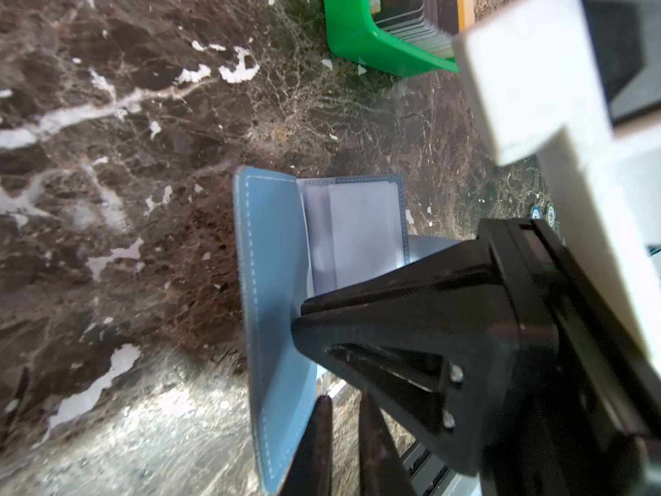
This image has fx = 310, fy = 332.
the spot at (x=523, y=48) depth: 5.7 cm
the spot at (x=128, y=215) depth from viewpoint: 12.3 cm
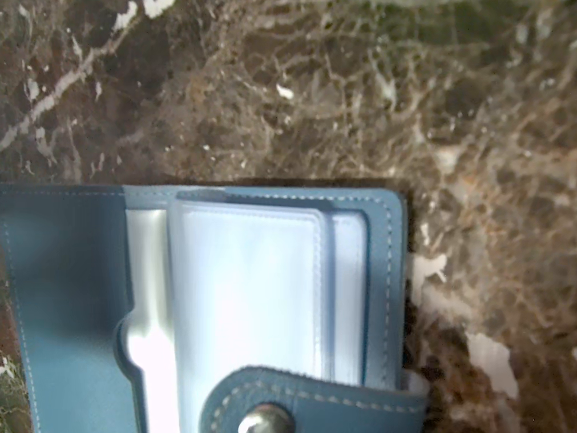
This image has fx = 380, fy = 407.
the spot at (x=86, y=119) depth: 18.0 cm
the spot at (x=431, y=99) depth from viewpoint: 8.2 cm
